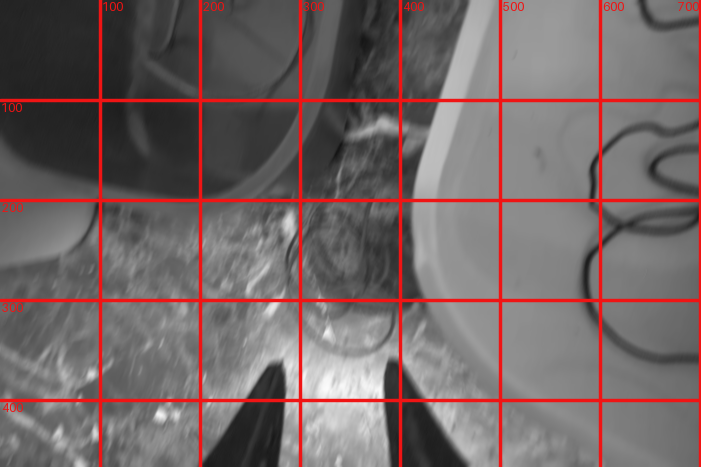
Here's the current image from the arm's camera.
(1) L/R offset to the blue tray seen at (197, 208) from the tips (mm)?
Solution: Left: 43 millimeters.
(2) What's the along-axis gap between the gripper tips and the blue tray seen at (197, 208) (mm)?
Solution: About 18 millimeters.
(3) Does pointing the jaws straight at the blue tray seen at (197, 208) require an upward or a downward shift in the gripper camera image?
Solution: Up.
